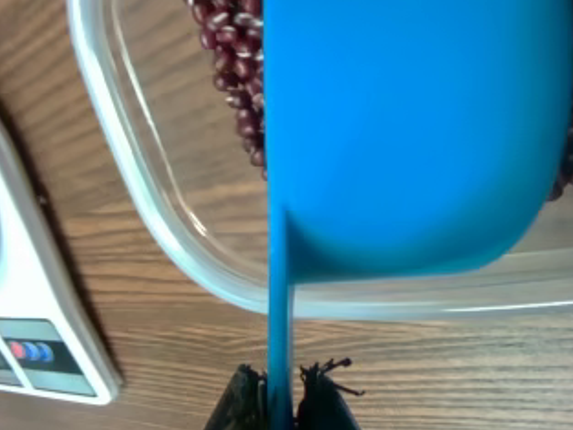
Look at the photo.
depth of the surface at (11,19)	27.4 cm
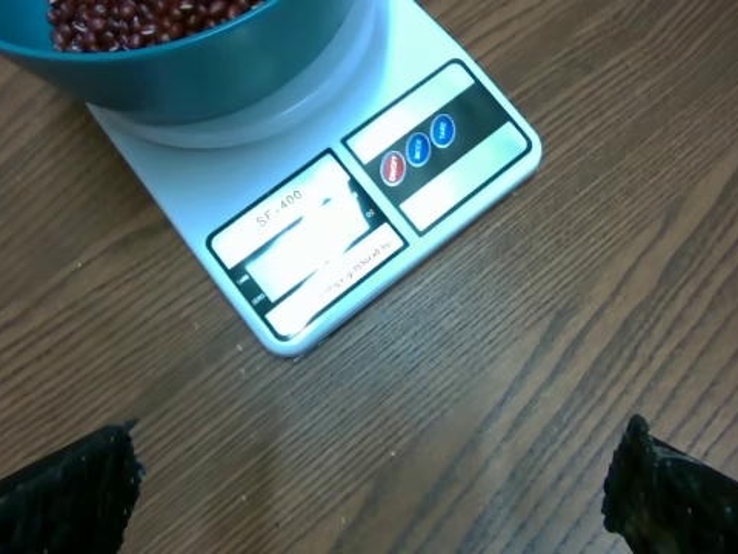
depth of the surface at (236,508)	20.3 cm
